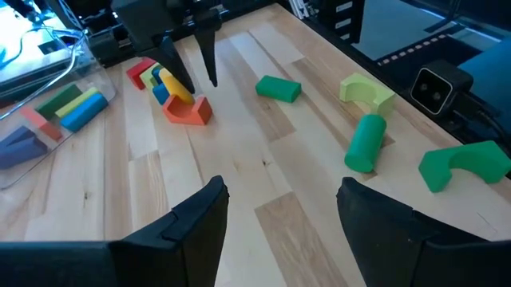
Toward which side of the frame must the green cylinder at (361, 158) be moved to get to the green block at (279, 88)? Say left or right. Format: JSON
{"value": "left"}
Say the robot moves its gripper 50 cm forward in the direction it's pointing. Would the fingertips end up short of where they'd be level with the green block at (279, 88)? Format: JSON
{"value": false}
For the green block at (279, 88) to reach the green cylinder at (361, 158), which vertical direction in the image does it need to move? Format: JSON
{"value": "down"}
